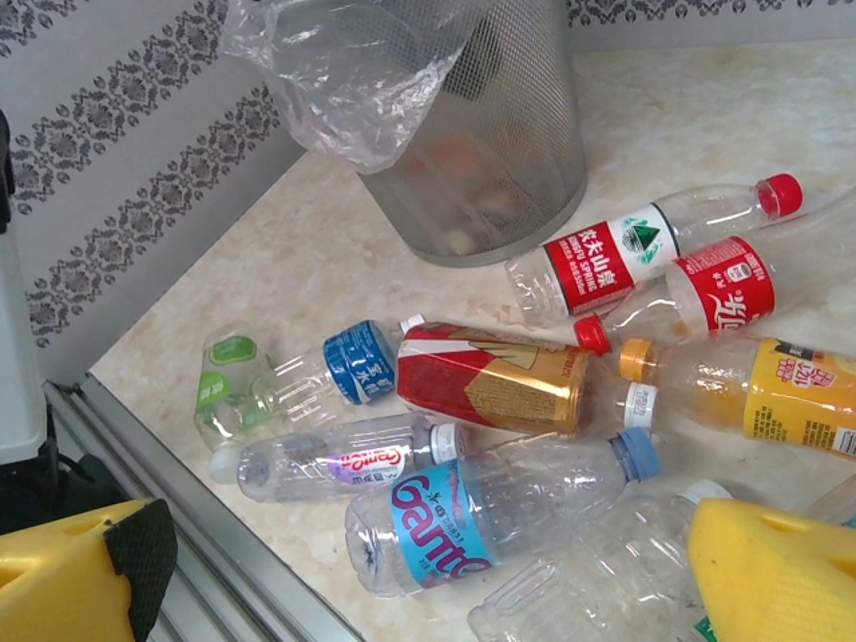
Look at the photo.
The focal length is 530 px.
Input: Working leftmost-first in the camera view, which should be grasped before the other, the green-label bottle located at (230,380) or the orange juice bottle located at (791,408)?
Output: the green-label bottle
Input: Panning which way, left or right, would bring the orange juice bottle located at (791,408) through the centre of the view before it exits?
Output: right
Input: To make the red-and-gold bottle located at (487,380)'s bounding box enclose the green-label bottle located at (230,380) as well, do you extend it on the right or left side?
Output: left
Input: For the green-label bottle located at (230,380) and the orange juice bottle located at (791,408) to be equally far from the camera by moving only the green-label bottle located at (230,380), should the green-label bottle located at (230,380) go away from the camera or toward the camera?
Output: toward the camera
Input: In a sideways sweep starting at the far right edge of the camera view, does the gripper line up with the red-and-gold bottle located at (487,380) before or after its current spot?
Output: before
